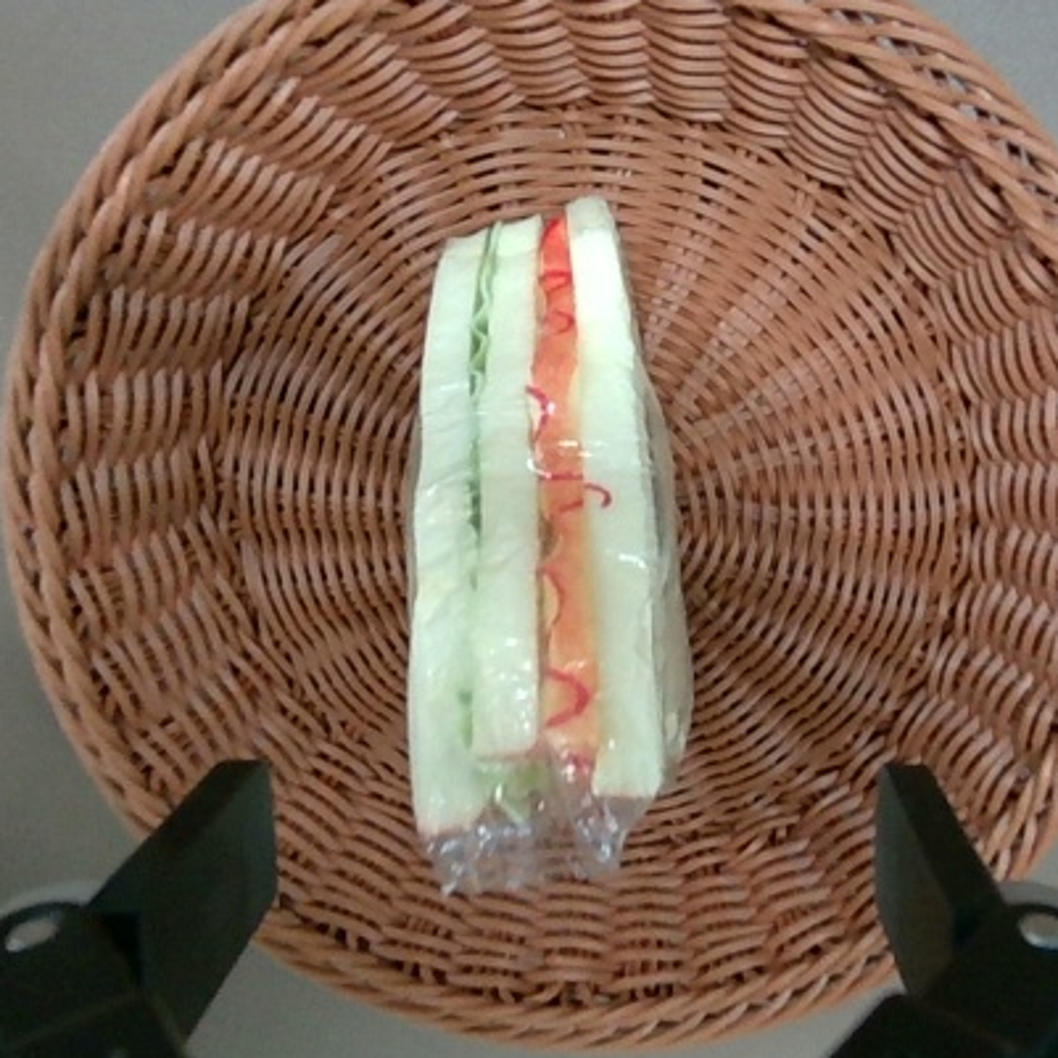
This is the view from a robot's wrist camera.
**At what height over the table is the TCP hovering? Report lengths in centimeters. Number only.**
14.9

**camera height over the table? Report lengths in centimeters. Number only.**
29.9

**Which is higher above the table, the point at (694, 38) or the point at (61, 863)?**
point at (694, 38)

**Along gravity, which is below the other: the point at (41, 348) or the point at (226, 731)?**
point at (226, 731)

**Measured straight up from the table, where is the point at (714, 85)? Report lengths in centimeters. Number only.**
2.7

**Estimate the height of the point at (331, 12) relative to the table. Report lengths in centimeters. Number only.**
5.6

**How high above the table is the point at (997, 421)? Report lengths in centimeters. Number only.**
2.3

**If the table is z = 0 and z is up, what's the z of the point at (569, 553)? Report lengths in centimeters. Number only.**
10.5

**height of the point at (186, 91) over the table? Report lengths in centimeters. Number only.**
5.4

